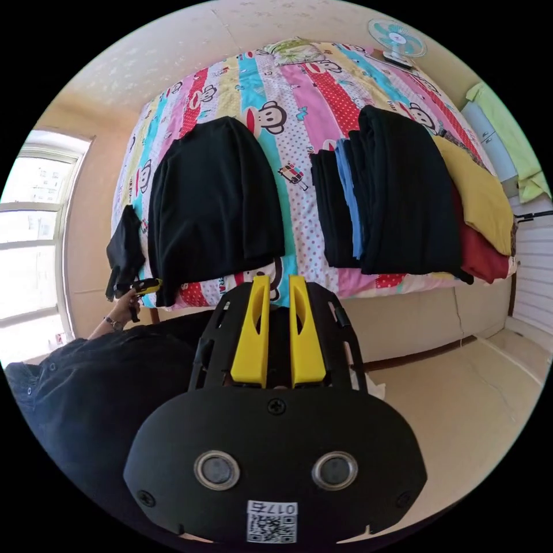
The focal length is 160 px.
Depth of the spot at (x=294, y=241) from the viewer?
39.7 centimetres
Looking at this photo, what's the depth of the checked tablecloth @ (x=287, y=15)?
No checked tablecloth in view
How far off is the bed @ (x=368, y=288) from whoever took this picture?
37.5 centimetres
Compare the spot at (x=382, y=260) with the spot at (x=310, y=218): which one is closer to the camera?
The spot at (x=382, y=260)
